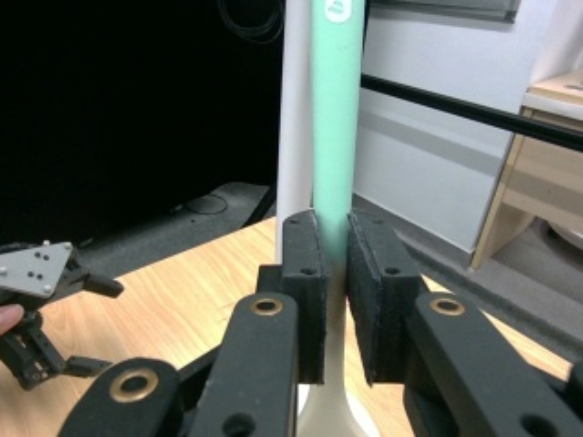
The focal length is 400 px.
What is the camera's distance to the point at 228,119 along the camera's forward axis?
67.43 inches

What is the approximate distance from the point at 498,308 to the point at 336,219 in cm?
146.8

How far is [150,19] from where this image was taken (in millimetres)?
1310

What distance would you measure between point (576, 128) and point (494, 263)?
63.1cm

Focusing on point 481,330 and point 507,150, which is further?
point 507,150

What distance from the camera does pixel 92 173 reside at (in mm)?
1424

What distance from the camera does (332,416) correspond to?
13.3 centimetres

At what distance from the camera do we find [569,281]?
148.9 cm

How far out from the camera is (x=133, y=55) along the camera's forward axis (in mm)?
1333

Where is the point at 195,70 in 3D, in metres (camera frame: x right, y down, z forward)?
(-0.365, -0.567, 1.511)

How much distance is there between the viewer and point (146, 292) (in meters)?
0.56

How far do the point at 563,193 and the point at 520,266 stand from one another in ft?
1.36

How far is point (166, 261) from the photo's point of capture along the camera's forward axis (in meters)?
0.62

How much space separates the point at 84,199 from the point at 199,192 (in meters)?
0.49

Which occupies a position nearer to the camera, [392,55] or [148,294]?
[148,294]

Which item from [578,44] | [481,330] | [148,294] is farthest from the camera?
[578,44]

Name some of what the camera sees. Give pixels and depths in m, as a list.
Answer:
- handle [336,110]: 0.090 m
- pole [296,119]: 0.186 m

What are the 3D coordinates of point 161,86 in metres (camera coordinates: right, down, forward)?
(-0.476, -0.483, 1.449)
